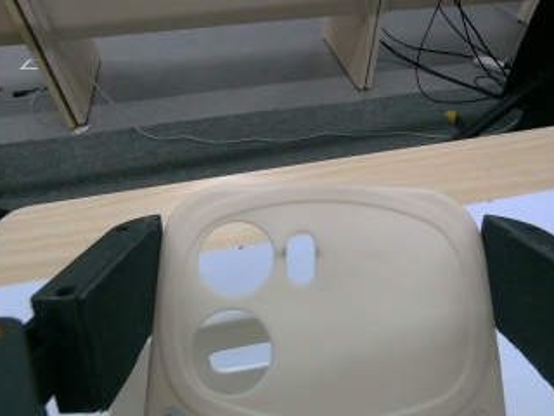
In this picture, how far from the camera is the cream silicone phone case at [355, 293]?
0.09 m

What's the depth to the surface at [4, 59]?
1.94 m

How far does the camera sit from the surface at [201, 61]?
1.89 m

